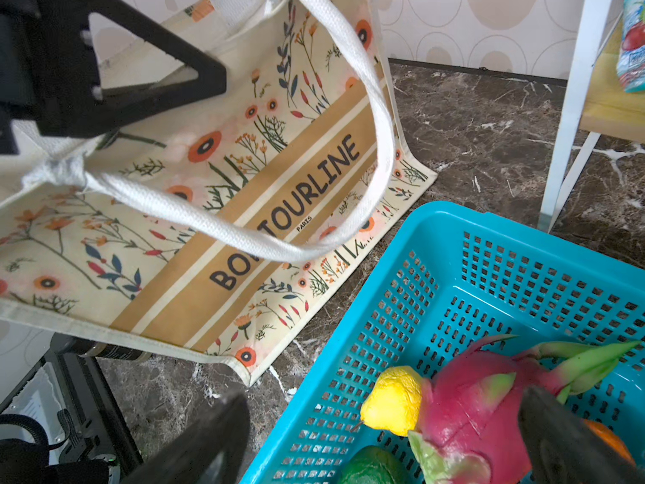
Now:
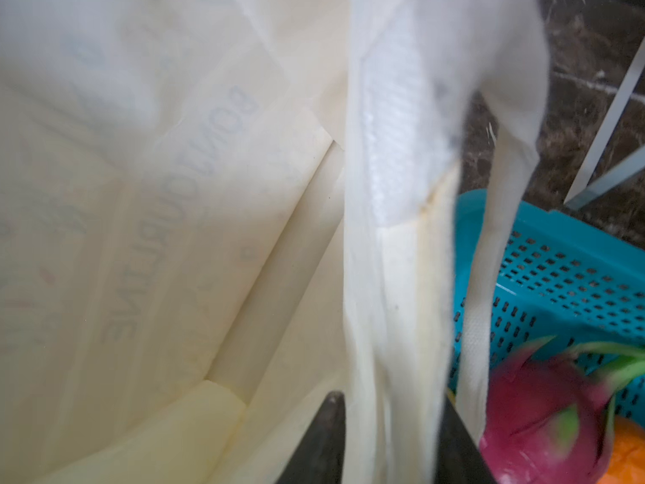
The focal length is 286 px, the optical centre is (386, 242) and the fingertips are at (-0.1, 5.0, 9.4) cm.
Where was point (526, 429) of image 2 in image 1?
[464, 384]
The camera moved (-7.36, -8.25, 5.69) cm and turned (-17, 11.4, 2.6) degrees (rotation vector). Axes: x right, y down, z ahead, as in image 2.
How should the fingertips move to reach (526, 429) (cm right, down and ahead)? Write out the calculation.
In image 1: (464, 384)
Lens distortion: small
Corrected for the turn = (464, 384) rotated by (17, -11.4, -2.6) degrees = (404, 284)
Parallax in y = 284 - 429 = -145 px
Pixels from centre = 284 - 242 = 42 px
Depth = (focal length × move down - pixels from centre × move ahead) / parallax = (286 × (-8.25) - 42 × 5.69) / (-145) = (-2359.5 - 238.98) / (-145) = -2598.48 / (-145) = 17.9 cm
Right of the camera ≈ 8.8 cm
Down from the camera ≈ 11.0 cm
Offset = (right, down, depth) - fingertips = (8.8, 11.0, 17.9) - (-0.1, 5.0, 9.4) = (8.9, 6.0, 8.5) cm
Is that point where the fingertips would close? no
